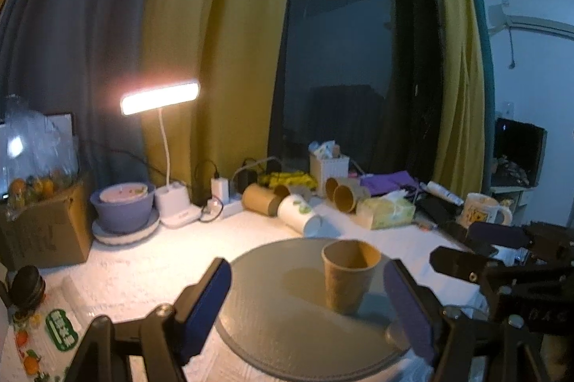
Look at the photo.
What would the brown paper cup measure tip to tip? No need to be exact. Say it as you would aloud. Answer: One hundred two millimetres
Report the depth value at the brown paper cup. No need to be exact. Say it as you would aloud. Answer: Two hundred sixty-five millimetres
